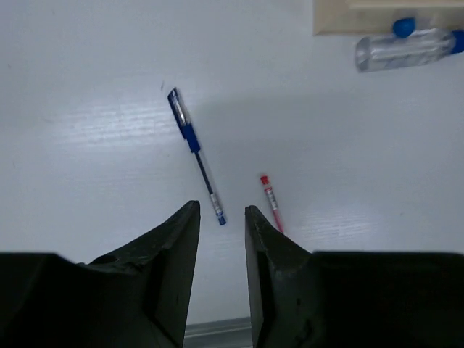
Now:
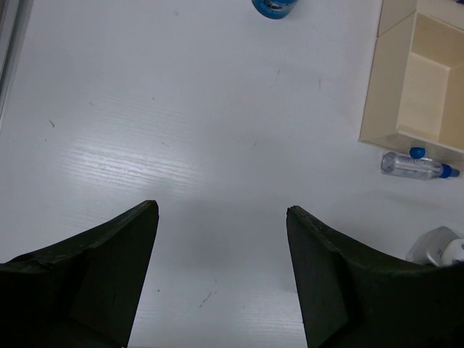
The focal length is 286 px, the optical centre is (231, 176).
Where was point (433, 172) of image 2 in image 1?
[440, 48]
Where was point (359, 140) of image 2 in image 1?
[315, 33]
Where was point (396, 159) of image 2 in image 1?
[372, 47]
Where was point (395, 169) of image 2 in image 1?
[372, 63]
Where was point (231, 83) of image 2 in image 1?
[105, 8]
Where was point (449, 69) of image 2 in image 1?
out of view
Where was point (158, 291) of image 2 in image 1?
hidden
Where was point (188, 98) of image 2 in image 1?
[56, 50]
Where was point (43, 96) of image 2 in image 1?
out of view
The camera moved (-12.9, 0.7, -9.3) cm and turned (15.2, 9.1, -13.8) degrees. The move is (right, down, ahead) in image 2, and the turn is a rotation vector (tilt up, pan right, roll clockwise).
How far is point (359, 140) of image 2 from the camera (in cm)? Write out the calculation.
Match in image 1: (315, 33)
Lens distortion: small
Corrected for the turn = (315, 33) rotated by (-15.2, -9.1, 13.8) degrees = (282, 137)
Disparity in x = 282 - 359 = -77 px
Pixels from centre = 282 - 231 = 51 px
Depth = (focal length × move right - pixels from centre × move ahead) / disparity = (286 × (-12.9) - 51 × (-9.3)) / (-77) = (-3689.4 - (-474.3)) / (-77) = -3215.1 / (-77) = 41.8 cm
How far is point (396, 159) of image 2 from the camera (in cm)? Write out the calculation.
Match in image 1: (372, 47)
Lens distortion: small
Corrected for the turn = (372, 47) rotated by (-15.2, -9.1, 13.8) degrees = (327, 162)
Disparity in x = 327 - 396 = -69 px
Pixels from centre = 327 - 231 = 96 px
Depth = (focal length × move right - pixels from centre × move ahead) / disparity = (286 × (-12.9) - 96 × (-9.3)) / (-69) = (-3689.4 - (-892.8)) / (-69) = -2796.6 / (-69) = 40.5 cm
